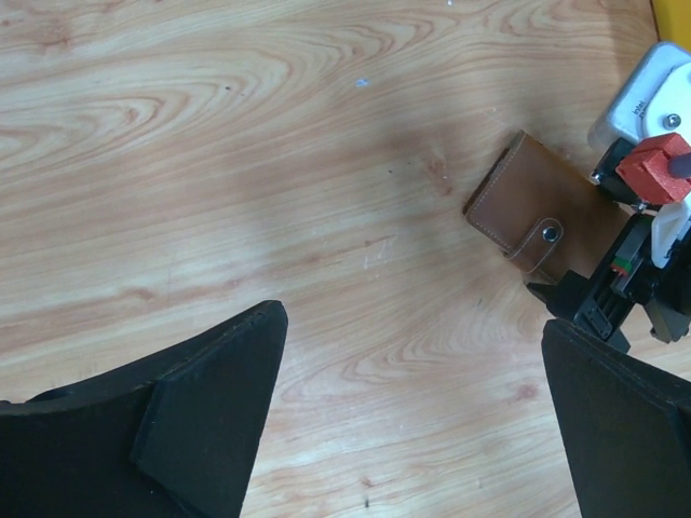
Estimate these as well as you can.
(1) How far does the brown cover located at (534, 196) sit to either side of the jaws (meters)?
Solution: Right: 0.082 m.
